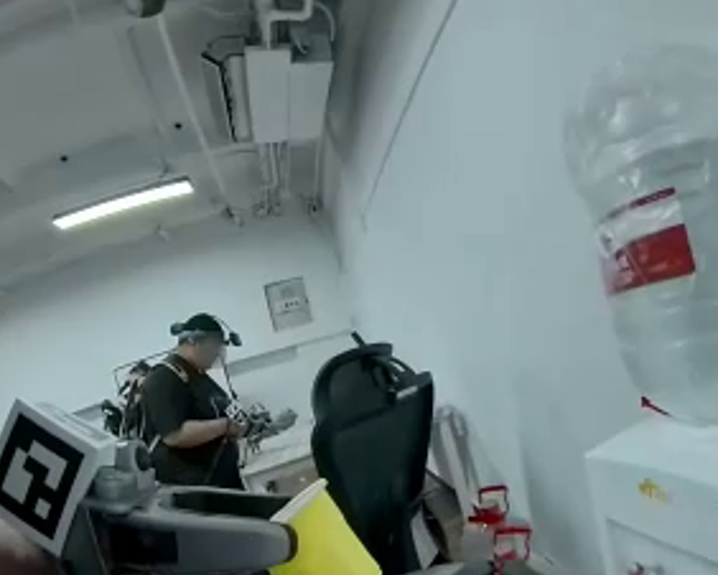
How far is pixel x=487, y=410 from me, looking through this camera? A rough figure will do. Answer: 140 centimeters
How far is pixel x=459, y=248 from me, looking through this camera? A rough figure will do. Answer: 140 centimeters
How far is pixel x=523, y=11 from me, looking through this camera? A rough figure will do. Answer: 83 centimeters
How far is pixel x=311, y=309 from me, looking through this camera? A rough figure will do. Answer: 395 centimeters
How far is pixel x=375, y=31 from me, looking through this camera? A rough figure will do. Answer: 192 centimeters
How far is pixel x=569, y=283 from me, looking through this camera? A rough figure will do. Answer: 82 centimeters
